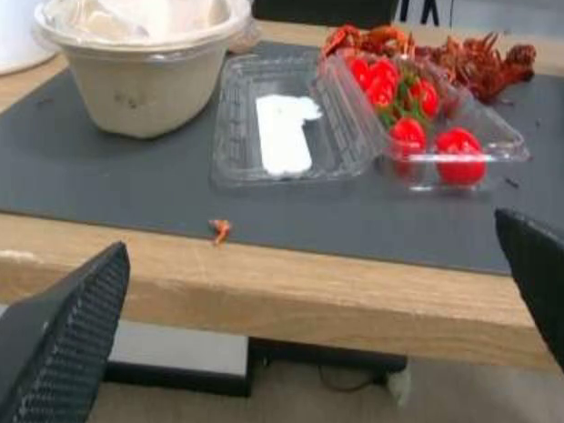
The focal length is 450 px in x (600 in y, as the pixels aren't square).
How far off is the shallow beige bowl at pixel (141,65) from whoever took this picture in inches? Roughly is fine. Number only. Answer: 11
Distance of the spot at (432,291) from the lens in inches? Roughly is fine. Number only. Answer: 9
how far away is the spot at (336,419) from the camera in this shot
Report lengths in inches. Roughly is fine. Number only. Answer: 45
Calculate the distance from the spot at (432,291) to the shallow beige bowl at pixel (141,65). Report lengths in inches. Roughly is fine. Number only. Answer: 8
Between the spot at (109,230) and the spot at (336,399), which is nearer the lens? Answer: spot at (109,230)
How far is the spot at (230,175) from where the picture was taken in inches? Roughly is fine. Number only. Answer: 11
